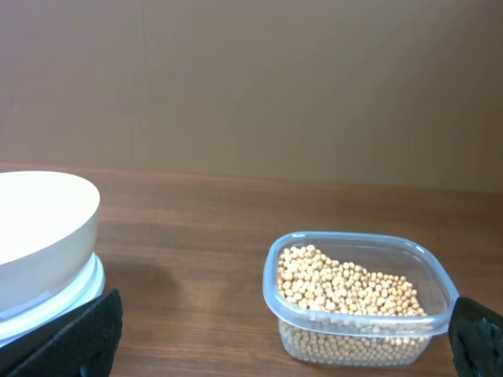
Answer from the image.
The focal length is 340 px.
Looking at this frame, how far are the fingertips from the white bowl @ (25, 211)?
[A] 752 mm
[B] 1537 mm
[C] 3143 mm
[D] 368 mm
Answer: [D]
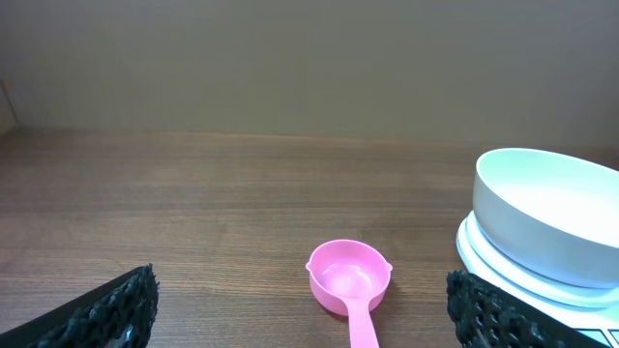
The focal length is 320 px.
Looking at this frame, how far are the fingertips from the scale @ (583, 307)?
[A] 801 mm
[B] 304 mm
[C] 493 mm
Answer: [B]
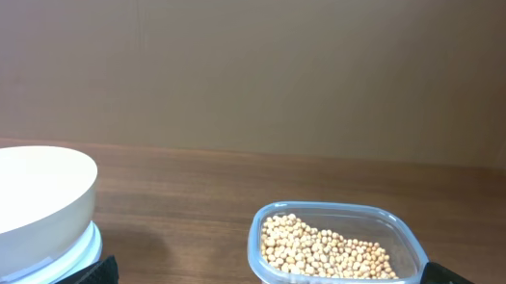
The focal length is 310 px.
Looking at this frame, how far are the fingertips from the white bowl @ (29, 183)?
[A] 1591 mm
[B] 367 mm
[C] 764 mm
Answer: [B]
